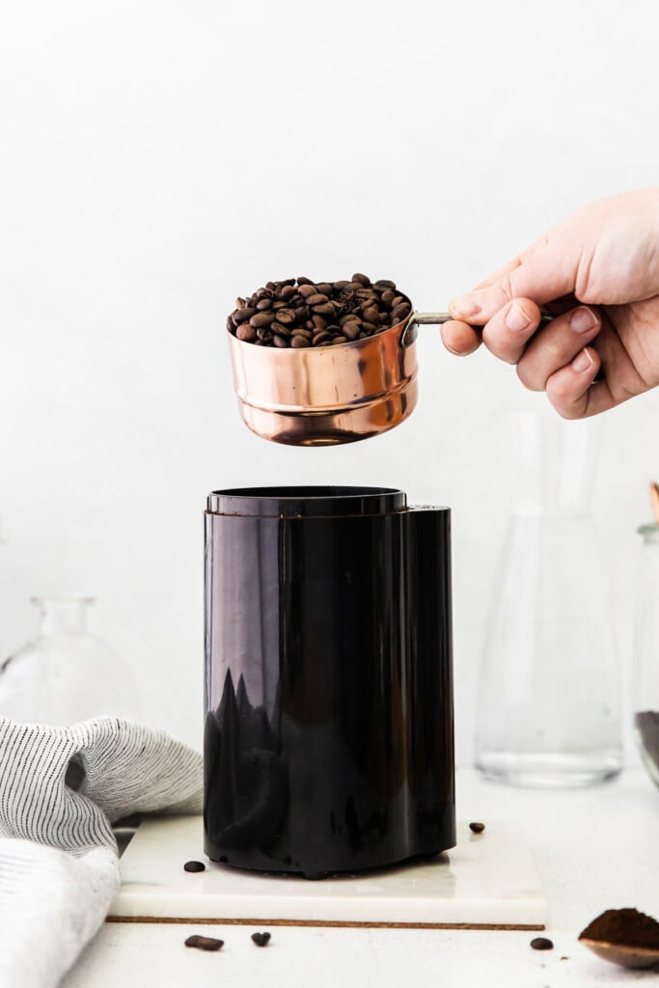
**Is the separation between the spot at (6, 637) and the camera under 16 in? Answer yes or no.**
No

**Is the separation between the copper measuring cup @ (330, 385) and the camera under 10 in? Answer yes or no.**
No

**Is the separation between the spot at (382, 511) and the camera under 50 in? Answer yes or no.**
Yes

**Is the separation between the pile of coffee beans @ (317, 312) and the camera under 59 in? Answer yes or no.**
Yes

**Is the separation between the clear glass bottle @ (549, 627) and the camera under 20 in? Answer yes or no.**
No

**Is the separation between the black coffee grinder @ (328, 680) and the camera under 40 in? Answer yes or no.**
Yes

